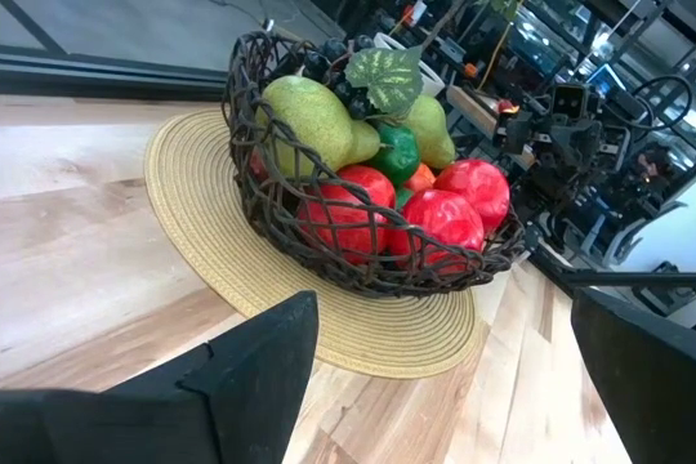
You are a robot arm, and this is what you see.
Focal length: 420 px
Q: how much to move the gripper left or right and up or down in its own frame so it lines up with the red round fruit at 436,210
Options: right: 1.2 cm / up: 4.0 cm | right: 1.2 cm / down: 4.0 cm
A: right: 1.2 cm / down: 4.0 cm
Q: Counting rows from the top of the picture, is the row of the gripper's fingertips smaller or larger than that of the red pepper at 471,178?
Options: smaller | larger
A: larger
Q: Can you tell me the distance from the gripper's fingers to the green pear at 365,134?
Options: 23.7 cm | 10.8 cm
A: 23.7 cm
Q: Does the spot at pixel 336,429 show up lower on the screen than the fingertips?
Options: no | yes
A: yes
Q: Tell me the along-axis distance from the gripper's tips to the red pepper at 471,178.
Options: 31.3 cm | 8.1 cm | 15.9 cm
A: 31.3 cm
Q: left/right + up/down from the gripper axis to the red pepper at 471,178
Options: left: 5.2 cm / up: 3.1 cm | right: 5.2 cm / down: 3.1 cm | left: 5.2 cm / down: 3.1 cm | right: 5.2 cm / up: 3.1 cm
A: right: 5.2 cm / down: 3.1 cm
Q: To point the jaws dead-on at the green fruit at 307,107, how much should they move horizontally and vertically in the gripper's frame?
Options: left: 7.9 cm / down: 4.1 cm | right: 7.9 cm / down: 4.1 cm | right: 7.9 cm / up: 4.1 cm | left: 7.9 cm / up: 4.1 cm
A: left: 7.9 cm / up: 4.1 cm
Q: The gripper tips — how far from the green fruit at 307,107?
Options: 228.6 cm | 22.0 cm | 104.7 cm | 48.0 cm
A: 22.0 cm
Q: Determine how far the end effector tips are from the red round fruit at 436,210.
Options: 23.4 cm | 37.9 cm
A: 23.4 cm
